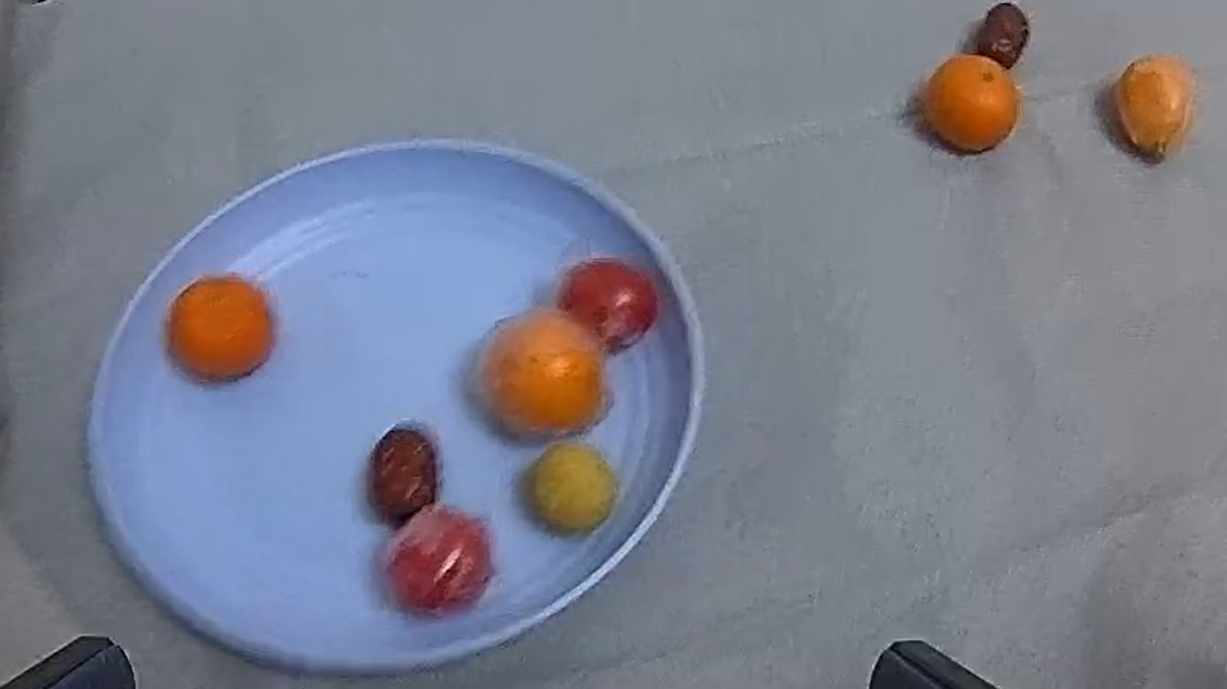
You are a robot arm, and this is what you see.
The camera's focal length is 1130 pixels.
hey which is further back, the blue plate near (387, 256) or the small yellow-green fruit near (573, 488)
the blue plate

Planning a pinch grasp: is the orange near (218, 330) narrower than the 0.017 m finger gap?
no

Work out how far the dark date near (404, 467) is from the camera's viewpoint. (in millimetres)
about 340 mm

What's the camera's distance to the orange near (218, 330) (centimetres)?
about 36.8 cm

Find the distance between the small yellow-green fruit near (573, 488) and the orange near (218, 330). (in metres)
about 0.131 m

